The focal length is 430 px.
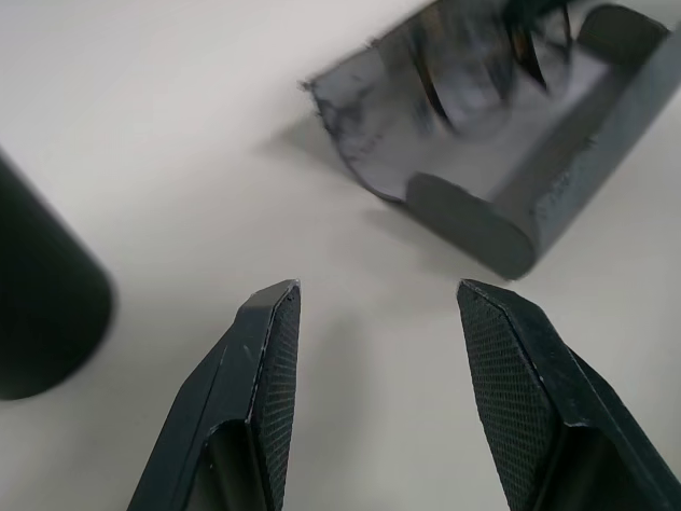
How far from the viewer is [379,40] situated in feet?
0.64

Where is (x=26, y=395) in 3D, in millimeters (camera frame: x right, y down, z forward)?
(-115, 51, 154)

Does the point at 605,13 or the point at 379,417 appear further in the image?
the point at 605,13

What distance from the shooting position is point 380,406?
0.371ft

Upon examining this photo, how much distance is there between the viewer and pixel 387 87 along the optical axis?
0.671 ft

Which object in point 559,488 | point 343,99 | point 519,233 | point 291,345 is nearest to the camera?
point 559,488

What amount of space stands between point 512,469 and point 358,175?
15.0 centimetres

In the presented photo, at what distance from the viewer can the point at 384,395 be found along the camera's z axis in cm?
11.8

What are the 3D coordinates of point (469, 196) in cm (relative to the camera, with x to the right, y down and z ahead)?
(4.6, -2.1, 15.3)

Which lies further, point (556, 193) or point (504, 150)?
point (504, 150)

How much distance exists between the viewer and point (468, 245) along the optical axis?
0.17 m

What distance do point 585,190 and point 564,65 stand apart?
104 millimetres

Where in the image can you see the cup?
[39,320]

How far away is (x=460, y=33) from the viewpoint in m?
0.21

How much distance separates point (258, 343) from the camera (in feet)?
0.23

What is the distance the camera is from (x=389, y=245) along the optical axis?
178 millimetres

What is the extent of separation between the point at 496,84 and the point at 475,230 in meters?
0.11

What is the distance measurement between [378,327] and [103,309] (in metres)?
0.11
